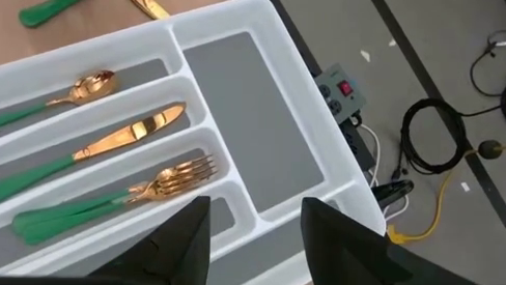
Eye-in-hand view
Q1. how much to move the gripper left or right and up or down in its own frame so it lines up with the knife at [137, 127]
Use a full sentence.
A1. The in-plane displacement from the gripper axis to the knife at [137, 127] amounts to 10.7 cm left and 4.8 cm down.

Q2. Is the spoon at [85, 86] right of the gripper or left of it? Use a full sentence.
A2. Relative to my fingers, the spoon at [85, 86] is on my left.

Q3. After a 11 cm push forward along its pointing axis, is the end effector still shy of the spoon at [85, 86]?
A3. yes

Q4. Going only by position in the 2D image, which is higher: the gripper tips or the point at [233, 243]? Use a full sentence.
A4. In the 2D image, the gripper tips appear higher than the point at [233, 243].

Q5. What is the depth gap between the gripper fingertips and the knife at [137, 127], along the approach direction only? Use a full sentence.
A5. For the fingertips to be even with the knife at [137, 127], the arm must advance 25.3 cm.

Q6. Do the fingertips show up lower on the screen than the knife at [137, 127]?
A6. Yes.

